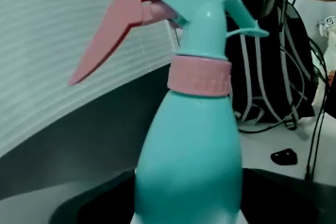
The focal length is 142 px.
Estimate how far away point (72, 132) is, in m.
0.268
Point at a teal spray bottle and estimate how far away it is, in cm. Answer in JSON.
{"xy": [189, 171], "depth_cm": 5.8}
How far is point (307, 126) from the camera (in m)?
0.385
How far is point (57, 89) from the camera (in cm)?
27.5
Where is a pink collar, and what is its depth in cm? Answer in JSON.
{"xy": [201, 77], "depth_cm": 5.7}
